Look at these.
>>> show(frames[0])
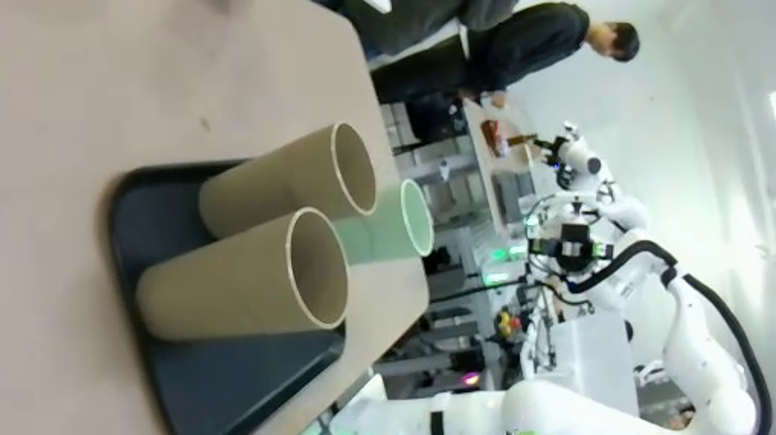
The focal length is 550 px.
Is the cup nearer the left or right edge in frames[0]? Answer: left
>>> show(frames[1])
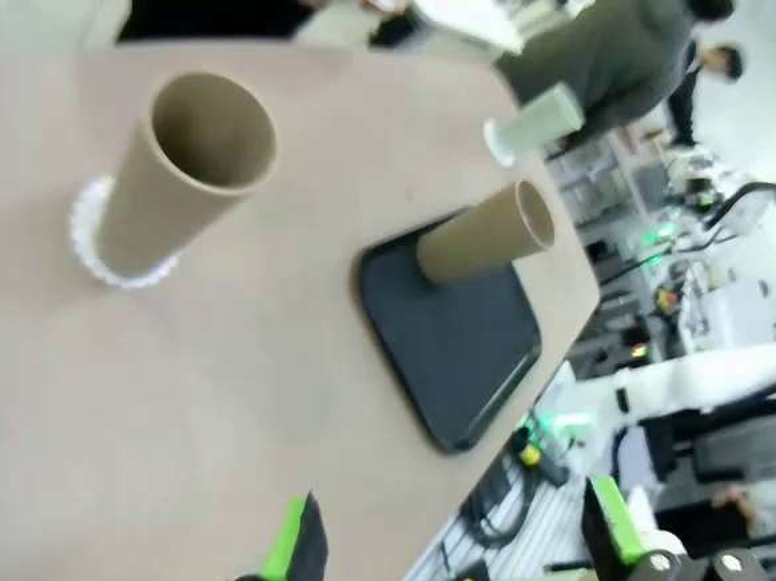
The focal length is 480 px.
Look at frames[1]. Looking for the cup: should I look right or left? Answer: right
